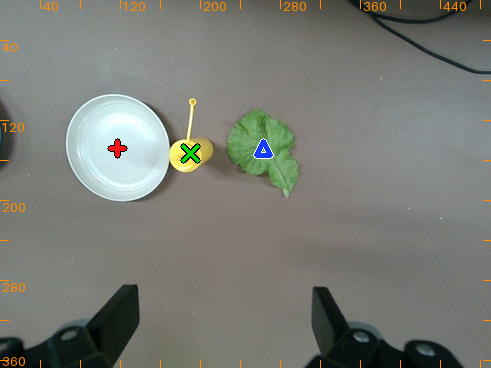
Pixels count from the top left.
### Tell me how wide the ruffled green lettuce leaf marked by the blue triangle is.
14.5 cm

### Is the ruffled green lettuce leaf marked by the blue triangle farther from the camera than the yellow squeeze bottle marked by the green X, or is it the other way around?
The ruffled green lettuce leaf

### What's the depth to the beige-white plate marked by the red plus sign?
56.8 cm

